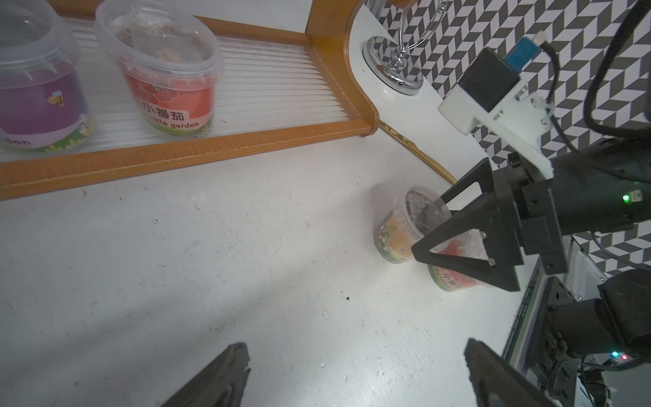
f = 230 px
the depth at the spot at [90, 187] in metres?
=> Approximately 0.171 m.
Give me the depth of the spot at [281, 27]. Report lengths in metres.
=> Approximately 0.382 m.
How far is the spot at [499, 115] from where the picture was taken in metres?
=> Approximately 0.160 m.
